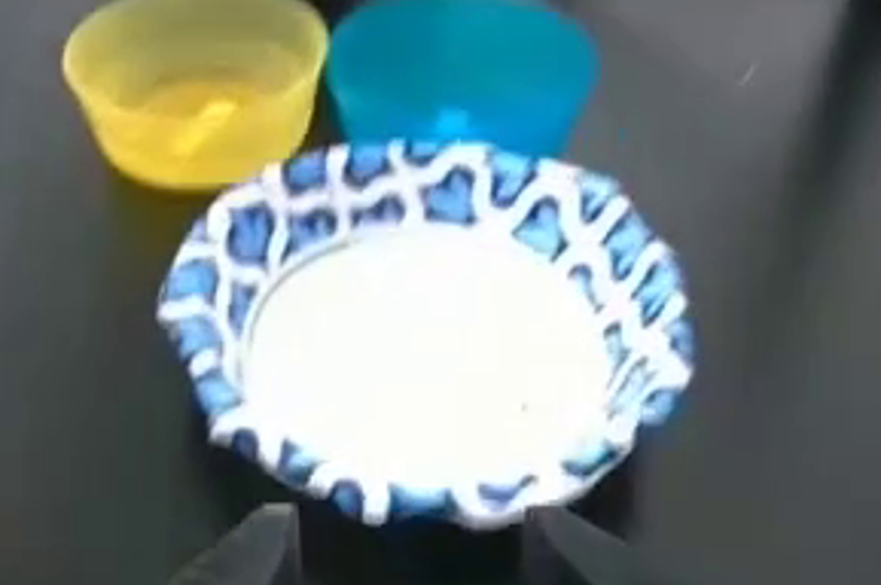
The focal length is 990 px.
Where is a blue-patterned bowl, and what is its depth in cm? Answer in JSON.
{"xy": [425, 321], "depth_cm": 37.5}
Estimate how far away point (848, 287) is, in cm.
39.8
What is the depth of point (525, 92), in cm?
47.1
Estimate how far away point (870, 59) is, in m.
0.515
